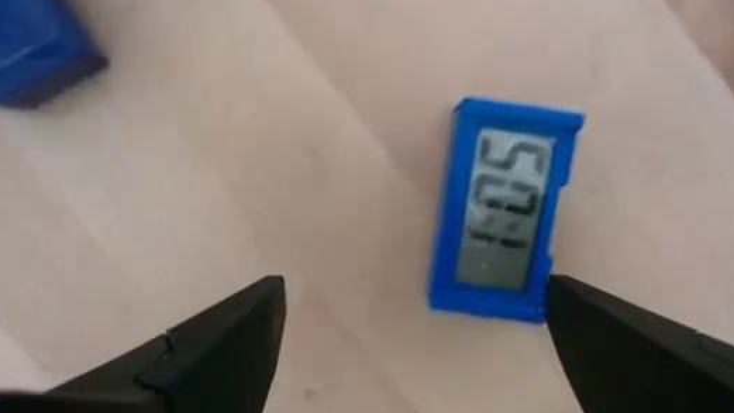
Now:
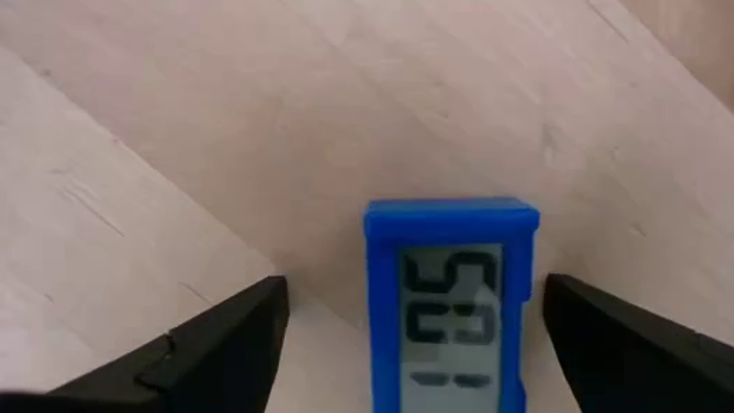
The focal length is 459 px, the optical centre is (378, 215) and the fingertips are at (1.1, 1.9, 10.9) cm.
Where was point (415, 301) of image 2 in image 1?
[482, 174]
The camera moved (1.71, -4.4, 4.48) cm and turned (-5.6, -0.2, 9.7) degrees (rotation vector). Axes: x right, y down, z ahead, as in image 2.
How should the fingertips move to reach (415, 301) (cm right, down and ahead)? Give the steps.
In image 1: (482, 174)
Lens distortion: small
Without the rotation = (482, 174) rotated by (5.6, 0.2, -9.7) degrees = (473, 111)
Parallax in y = 111 - 301 = -190 px
Pixels from centre = 111 - 215 = -104 px
Depth = (focal length * move down - pixels from centre * move ahead) / parallax = (459 * (-4.4) - (-104) * 4.48) / (-190) = (-2019.6 - (-465.92)) / (-190) = -1553.68 / (-190) = 8.2 cm
Right of the camera = (x - centre x) * depth / focal length = (415 - 378) * 8.2 / 459 = 0.7 cm
Down from the camera = (y - centre y) * depth / focal length = (301 - 215) * 8.2 / 459 = 1.5 cm
Offset = (right, down, depth) - fingertips = (0.7, 1.5, 8.2) - (1.1, 1.9, 10.9) = (-0.4, -0.4, -2.7) cm
Would closing now pinch that exact spot? maybe
